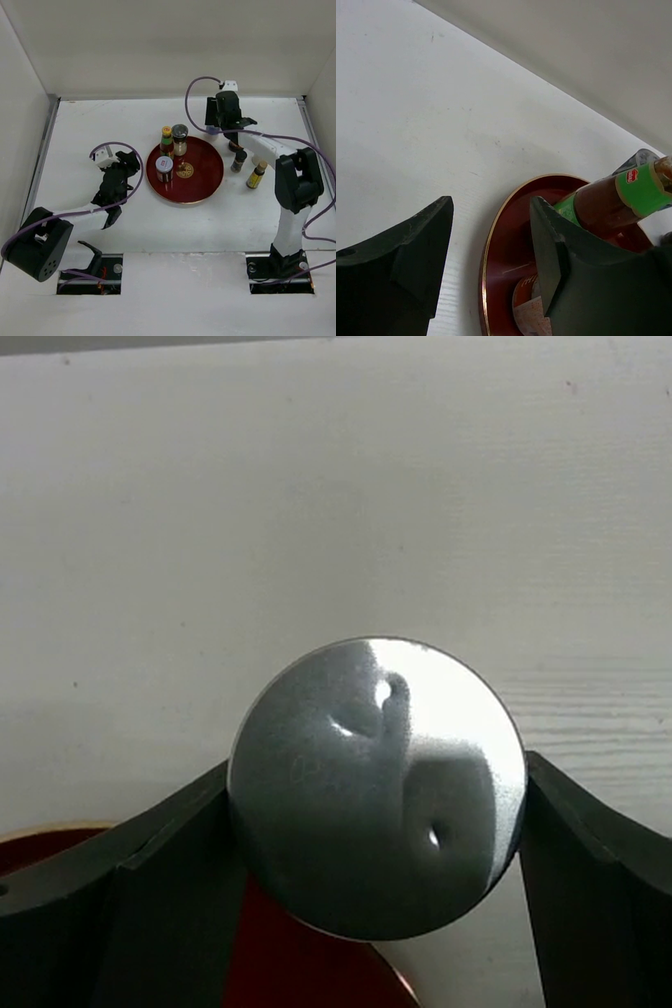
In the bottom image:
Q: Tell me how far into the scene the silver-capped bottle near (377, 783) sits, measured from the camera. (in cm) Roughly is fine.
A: About 12 cm.
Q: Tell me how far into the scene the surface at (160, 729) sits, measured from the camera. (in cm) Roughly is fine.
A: About 29 cm.
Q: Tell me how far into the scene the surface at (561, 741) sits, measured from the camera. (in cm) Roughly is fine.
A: About 27 cm.
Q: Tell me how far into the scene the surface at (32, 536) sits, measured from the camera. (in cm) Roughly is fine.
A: About 32 cm.
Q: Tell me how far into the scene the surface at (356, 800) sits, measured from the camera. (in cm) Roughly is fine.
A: About 12 cm.
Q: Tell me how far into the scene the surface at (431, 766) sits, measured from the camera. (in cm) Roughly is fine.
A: About 12 cm.
